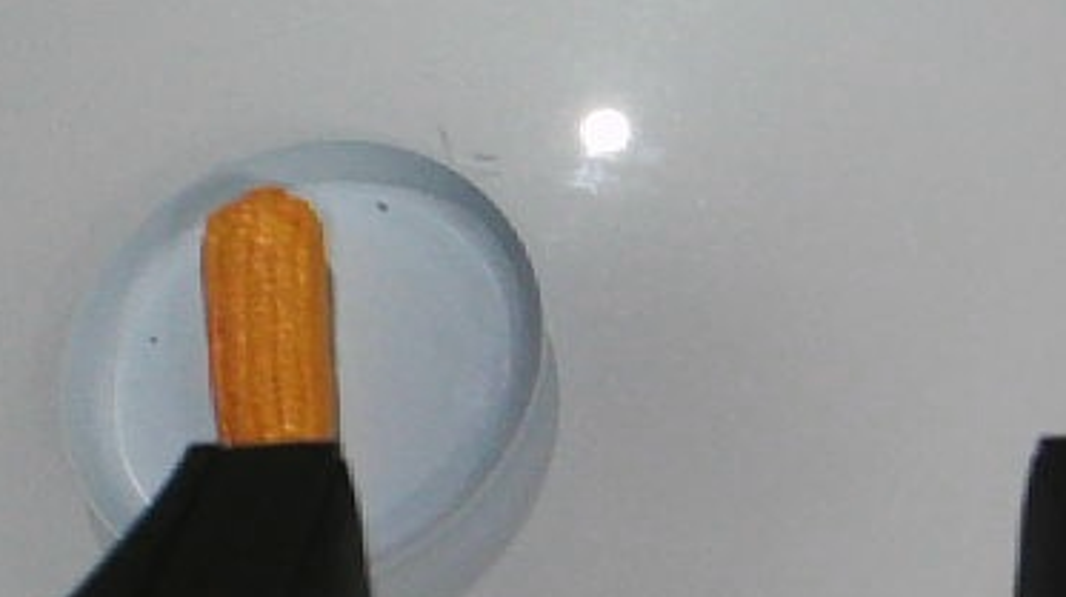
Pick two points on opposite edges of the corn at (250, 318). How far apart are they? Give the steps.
True span ~ 4.5 cm
Opposite edges: (205, 323), (331, 311)
Span in the image = sqrt((331 - 205)**2 + (323 - 311)**2) = 127 px
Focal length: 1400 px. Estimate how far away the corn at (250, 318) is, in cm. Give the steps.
Depth = focal length * true span / span in the image = 1400 * 4.5 / 127 = 49.6 cm
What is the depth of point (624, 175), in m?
0.585
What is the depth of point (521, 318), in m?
0.551
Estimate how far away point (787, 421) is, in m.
0.536
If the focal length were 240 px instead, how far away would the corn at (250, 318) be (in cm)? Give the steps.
Depth = focal length * true span / span in the image = 240 * 4.5 / 127 = 8.5 cm
